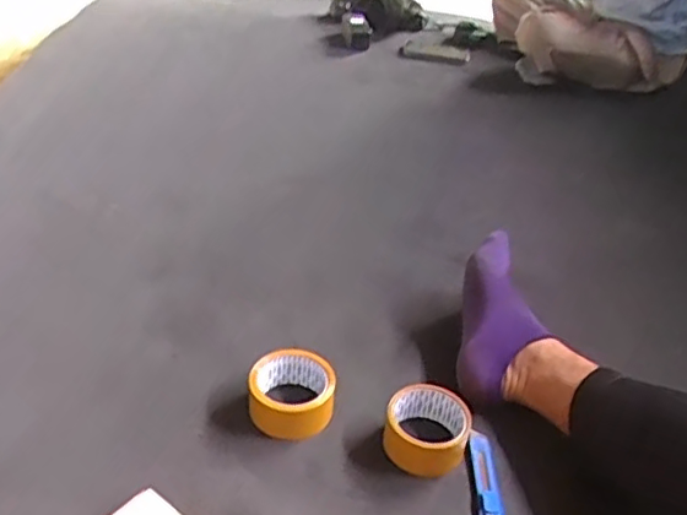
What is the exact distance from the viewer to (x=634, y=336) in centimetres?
148.9

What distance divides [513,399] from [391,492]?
17.2 cm

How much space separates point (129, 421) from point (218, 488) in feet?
0.423

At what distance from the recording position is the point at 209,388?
0.794 m

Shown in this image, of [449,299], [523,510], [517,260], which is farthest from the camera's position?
[517,260]

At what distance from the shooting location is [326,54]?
164.2 centimetres

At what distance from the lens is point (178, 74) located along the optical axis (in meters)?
1.735

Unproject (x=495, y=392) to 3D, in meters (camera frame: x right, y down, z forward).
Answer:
(0.165, 0.147, 0.783)

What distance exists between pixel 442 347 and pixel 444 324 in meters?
0.031

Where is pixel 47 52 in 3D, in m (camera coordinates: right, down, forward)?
(-0.600, -0.416, 1.459)

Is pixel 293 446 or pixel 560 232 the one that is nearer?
pixel 293 446

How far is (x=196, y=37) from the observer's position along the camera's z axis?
1.683 metres

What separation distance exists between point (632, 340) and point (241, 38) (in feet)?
3.608

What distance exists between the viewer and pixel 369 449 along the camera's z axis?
2.518 feet

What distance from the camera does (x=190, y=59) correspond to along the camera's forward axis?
67.75 inches

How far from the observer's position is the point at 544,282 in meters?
1.386

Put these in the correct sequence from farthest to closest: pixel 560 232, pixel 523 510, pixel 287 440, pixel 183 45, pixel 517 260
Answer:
1. pixel 183 45
2. pixel 517 260
3. pixel 560 232
4. pixel 287 440
5. pixel 523 510

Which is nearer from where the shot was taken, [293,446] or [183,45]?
[293,446]

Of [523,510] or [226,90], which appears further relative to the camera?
[226,90]

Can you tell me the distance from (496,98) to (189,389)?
58.1cm

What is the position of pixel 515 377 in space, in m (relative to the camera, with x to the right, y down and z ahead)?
(0.187, 0.130, 0.783)

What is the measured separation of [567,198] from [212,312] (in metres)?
0.574

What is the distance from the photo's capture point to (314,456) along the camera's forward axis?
73.1 centimetres
